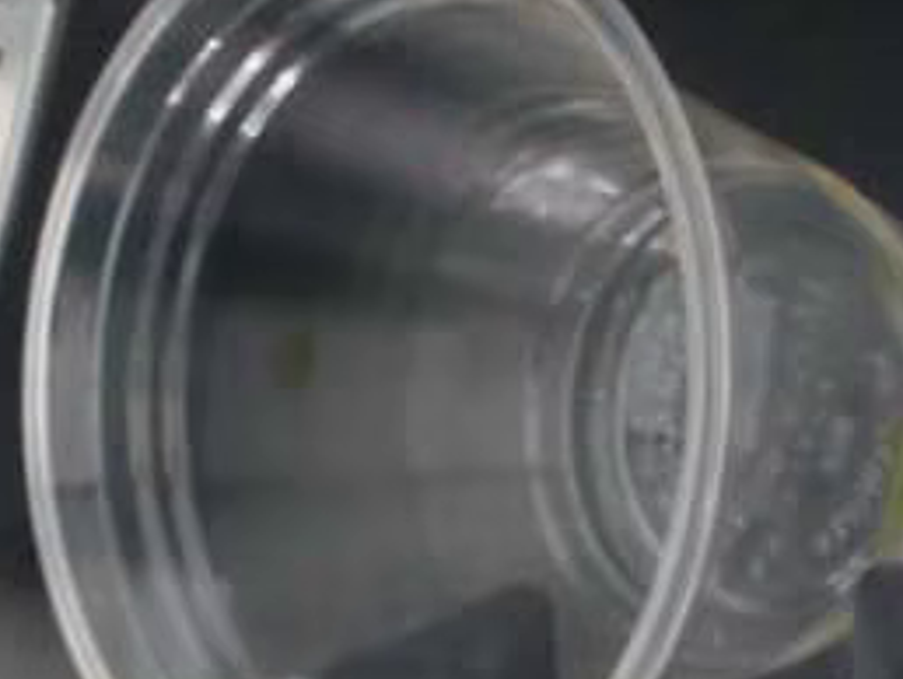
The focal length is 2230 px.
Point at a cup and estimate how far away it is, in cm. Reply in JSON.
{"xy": [425, 313], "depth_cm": 25.7}
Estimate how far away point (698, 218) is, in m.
0.177
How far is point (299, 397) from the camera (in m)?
0.249
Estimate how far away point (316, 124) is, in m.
0.232
